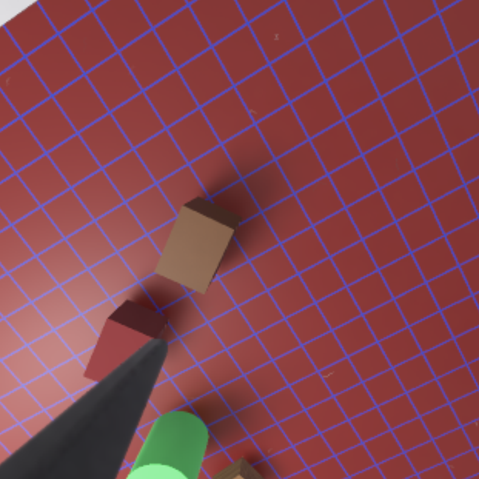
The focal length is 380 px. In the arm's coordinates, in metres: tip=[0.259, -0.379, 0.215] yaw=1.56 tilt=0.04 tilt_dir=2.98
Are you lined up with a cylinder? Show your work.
Cylinder: pixel (168, 465)
Spot straight below the gripper: (303, 223)
Offset right in the picture ≈ -0.095 m
Offset up in the picture ≈ -0.167 m
Picture right, in the arm's axes = (cos(yaw), sin(yaw)) = (cos(1.56), sin(1.56)) = (0.011, 1.000)
Picture up, in the arm's axes = (-sin(yaw), cos(yaw)) = (-1.000, 0.011)
Move = offset right × picture right + offset up × picture up = -0.095 × (0.011, 1.000) + (-0.167) × (-1.000, 0.011) = (0.166, -0.097) m
Goal = tip + move = (0.259, -0.379) + (0.166, -0.097) = (0.425, -0.476) m
Length of the move = √(0.166² + (-0.097)²) = 0.192 m
Lined up (within 0.02 m)? 0.192 ≥ 0.02, so no
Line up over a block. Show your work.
Block: pixel (197, 244)
Spot straight below the gripper: (303, 223)
Offset right in the picture ≈ -0.069 m
Offset up in the picture ≈ -0.006 m
Picture right, in the arm's axes = (cos(yaw), sin(yaw)) = (cos(1.56), sin(1.56)) = (0.011, 1.000)
Picture up, in the arm's axes = (-sin(yaw), cos(yaw)) = (-1.000, 0.011)
Move = offset right × picture right + offset up × picture up = -0.069 × (0.011, 1.000) + (-0.006) × (-1.000, 0.011) = (0.005, -0.069) m
Goal = tip + move = (0.259, -0.379) + (0.005, -0.069) = (0.264, -0.448) m
Length of the move = √(0.005² + (-0.069)²) = 0.069 m
Lined up before the move (within 0.02 m)? 0.069 ≥ 0.02, so no
